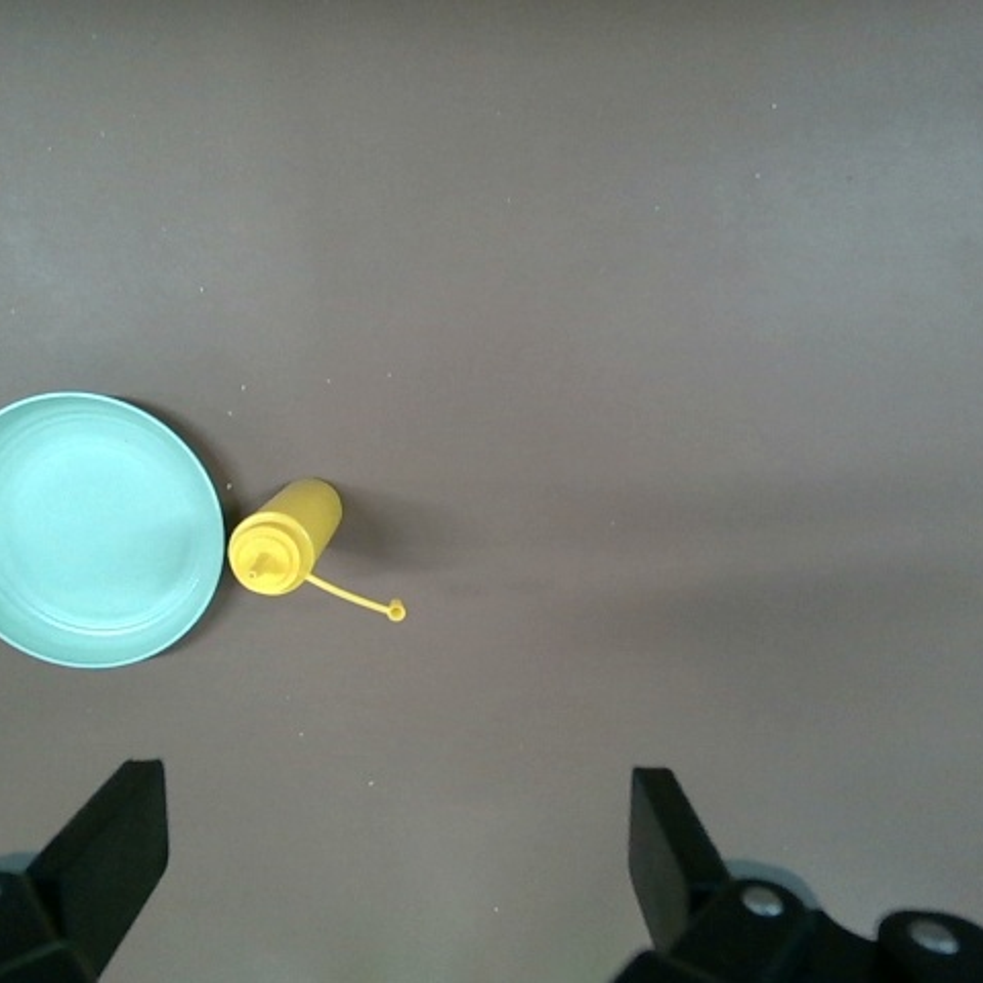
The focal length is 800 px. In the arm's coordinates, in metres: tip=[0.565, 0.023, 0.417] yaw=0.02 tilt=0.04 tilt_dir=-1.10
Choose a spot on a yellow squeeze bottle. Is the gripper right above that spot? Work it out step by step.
Yellow squeeze bottle: pixel (277, 543)
Where the gripper would land: (427, 490)
Error right in the picture ≈ -0.079 m
Error up in the picture ≈ -0.005 m
Picture right, in the arm's axes = (cos(yaw), sin(yaw)) = (cos(0.02), sin(0.02)) = (1.000, 0.020)
Picture up, in the arm's axes = (-sin(yaw), cos(yaw)) = (-0.020, 1.000)
Move = error right × picture right + error up × picture up = -0.079 × (1.000, 0.020) + (-0.005) × (-0.020, 1.000) = (-0.079, -0.007) m
Goal = tip + move = (0.565, 0.023) + (-0.079, -0.007) = (0.486, 0.016) m
Distance to move = √((-0.079)² + (-0.007)²) = 0.079 m
Lined up (within 0.02 m)? 0.079 ≥ 0.02, so no
